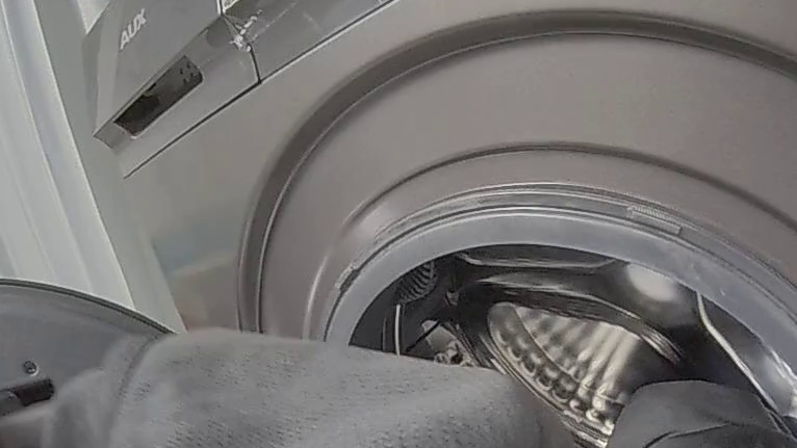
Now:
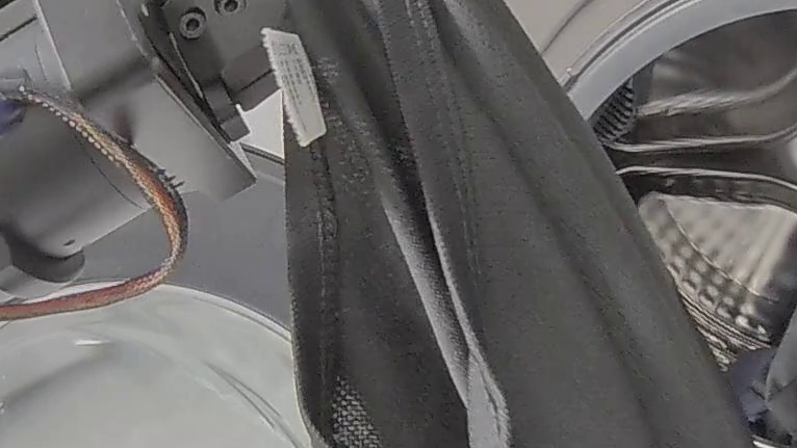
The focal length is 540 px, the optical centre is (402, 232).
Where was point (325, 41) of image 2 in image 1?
moved
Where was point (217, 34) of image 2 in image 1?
moved
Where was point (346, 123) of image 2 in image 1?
moved
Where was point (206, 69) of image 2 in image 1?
moved
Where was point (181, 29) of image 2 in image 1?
moved
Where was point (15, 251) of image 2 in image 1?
moved
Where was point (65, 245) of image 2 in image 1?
moved
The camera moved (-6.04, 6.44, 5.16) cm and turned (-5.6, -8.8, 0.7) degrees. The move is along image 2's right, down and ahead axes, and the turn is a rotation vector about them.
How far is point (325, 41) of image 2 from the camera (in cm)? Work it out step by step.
In image 1: it moved, so can't triangulate
Estimated depth ≈ 12.2 cm
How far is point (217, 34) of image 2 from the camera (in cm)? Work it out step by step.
In image 1: it moved, so can't triangulate
Estimated depth ≈ 13.0 cm
